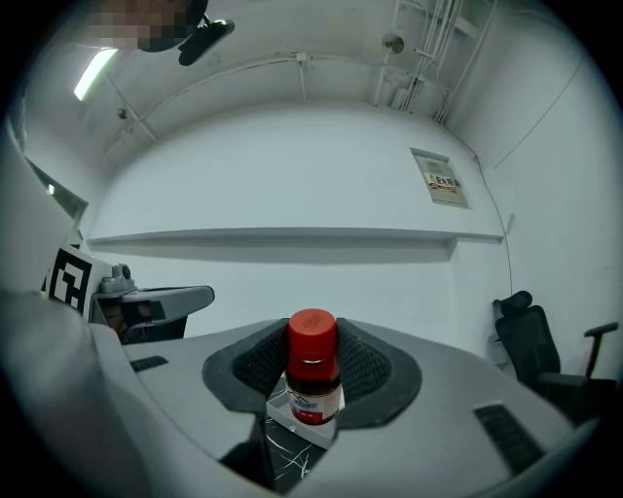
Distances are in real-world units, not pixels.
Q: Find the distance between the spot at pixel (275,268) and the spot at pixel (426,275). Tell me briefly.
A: That's roughly 960 mm.
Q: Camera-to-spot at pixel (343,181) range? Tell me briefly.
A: About 824 mm from the camera.
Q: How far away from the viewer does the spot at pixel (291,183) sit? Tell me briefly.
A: Roughly 824 mm from the viewpoint.
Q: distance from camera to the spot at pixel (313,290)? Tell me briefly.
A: Approximately 801 mm.
